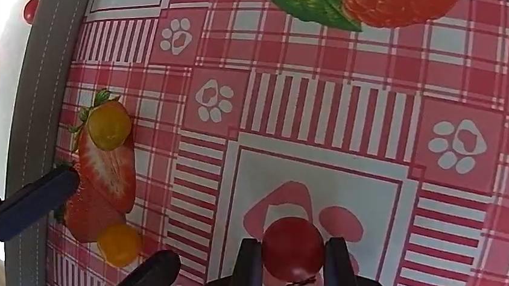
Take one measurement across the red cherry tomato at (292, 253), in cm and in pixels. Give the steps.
Actual size ~ 2.2 cm
Endpoints: (292, 217), (292, 283)
Apparent size = 283 - 217 = 66 px
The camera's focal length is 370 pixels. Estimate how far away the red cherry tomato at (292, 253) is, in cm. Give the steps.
Depth = focal length * actual size / apparent size = 370 * 2.2 / 66 = 12.3 cm
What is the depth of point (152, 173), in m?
0.164
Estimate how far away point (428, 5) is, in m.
0.119
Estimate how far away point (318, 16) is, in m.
0.134
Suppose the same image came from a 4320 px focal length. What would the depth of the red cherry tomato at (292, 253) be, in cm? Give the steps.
Depth = focal length * actual size / apparent size = 4320 * 2.2 / 66 = 144.0 cm
